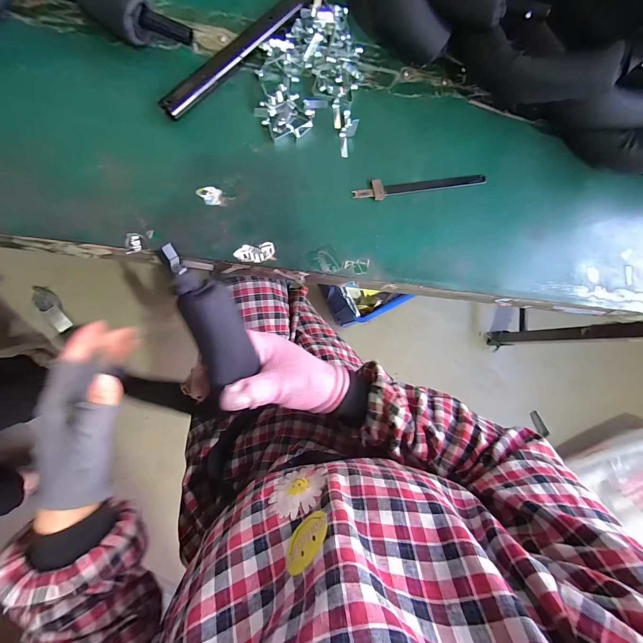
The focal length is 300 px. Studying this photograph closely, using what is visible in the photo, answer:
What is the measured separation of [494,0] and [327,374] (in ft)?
1.361

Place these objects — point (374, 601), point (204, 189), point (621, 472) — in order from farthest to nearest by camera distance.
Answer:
1. point (621, 472)
2. point (204, 189)
3. point (374, 601)

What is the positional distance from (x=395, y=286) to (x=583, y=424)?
1343 mm

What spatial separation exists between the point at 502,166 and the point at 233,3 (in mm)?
385

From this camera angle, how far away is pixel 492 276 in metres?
0.381

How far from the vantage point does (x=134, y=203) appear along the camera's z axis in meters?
0.320

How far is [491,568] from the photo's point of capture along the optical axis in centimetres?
17.1

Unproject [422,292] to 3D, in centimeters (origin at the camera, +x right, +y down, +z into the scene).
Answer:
(13.3, -3.7, 39.3)

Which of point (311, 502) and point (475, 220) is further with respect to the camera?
point (475, 220)

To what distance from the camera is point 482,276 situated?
38.0cm

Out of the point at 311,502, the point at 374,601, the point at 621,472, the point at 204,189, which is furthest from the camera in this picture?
the point at 621,472

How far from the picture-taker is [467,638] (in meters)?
0.154

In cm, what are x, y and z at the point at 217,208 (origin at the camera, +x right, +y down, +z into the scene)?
(-11.5, -12.5, 33.4)

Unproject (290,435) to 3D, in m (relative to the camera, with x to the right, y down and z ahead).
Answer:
(-0.038, 0.141, 0.372)

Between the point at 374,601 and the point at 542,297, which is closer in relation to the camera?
the point at 374,601

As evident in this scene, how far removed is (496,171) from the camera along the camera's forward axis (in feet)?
1.266

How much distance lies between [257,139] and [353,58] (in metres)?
0.161

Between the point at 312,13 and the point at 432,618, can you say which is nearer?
the point at 432,618

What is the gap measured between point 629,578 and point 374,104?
47.6 cm

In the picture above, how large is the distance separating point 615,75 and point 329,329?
0.436 meters

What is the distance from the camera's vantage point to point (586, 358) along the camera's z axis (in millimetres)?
1186

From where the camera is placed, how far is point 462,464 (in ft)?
1.011

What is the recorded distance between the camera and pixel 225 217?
335 mm
